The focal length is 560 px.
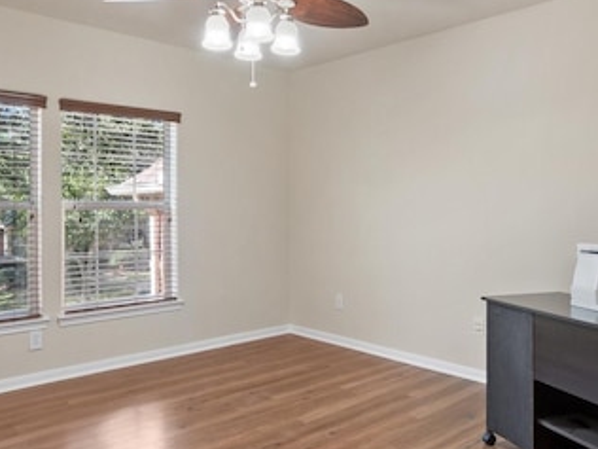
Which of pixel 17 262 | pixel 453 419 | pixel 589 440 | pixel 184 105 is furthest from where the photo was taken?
pixel 184 105

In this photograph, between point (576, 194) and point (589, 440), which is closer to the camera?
point (589, 440)

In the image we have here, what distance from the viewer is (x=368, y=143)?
4.79 m

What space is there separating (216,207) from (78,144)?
50.9 inches

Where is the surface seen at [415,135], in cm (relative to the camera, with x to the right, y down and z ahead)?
(93, -72, 441)

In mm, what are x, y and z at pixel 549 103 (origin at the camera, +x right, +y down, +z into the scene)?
(1647, -800, 3605)

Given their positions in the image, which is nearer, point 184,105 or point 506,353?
point 506,353

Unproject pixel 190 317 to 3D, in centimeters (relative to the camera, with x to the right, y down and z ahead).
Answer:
(-92, 78, 486)

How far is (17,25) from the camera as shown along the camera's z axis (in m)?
3.87

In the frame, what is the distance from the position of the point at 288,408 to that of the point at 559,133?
2453mm

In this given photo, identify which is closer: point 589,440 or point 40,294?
point 589,440

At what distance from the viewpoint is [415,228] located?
4452 millimetres

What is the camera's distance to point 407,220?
177 inches

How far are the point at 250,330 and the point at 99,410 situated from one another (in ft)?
6.35

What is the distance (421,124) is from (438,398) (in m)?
2.04

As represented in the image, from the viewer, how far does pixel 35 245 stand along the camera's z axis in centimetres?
404

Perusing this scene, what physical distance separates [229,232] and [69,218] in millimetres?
1423

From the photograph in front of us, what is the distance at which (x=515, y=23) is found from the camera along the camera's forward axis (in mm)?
3732

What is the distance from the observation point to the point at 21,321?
3.97m

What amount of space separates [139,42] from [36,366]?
8.36 ft

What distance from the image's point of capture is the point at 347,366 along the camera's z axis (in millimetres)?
4417

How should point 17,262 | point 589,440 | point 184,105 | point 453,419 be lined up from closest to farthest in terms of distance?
point 589,440 → point 453,419 → point 17,262 → point 184,105

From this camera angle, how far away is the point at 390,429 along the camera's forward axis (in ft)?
10.5
